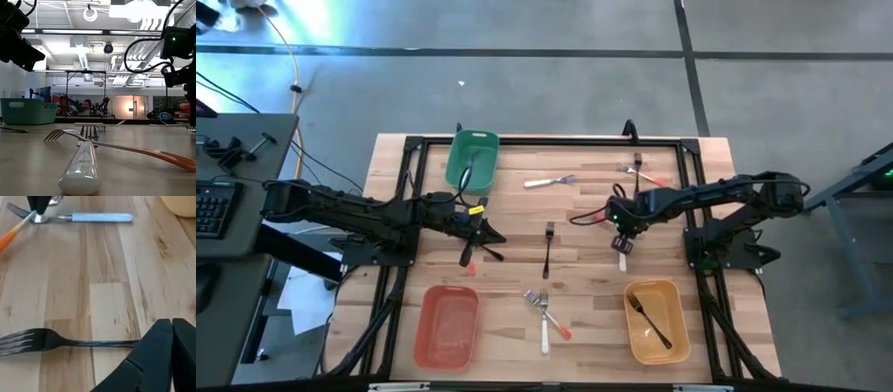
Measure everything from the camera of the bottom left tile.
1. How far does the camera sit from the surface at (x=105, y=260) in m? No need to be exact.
0.38 metres
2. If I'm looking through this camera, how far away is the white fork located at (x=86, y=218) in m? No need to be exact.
0.45 metres
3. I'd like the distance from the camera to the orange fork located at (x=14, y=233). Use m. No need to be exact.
0.41 metres
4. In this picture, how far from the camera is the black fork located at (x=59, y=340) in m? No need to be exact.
0.29 metres
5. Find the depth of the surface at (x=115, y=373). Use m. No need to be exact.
0.07 metres
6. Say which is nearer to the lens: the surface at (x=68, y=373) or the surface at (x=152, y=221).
The surface at (x=68, y=373)
